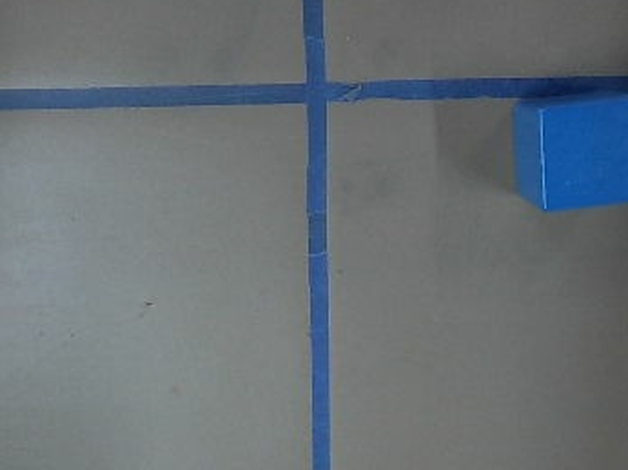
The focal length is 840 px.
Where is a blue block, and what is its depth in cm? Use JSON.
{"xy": [581, 142], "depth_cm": 39.1}
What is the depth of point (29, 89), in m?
0.425
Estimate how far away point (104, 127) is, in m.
0.431
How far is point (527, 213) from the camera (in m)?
0.450
